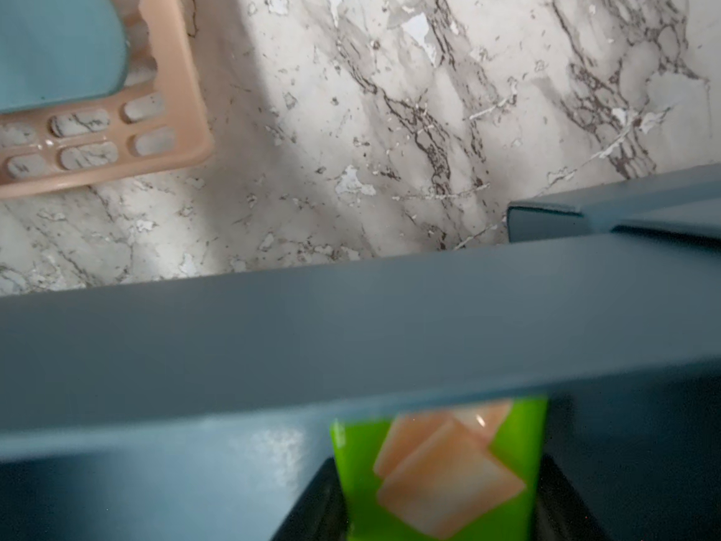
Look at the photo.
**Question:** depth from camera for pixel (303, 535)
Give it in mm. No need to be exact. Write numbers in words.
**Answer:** Seventy-six millimetres

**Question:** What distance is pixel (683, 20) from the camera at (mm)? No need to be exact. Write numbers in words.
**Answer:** One hundred forty-six millimetres

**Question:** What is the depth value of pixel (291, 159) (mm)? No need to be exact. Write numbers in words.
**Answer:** One hundred sixty-three millimetres

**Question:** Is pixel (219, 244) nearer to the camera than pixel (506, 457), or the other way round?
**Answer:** Pixel (506, 457)

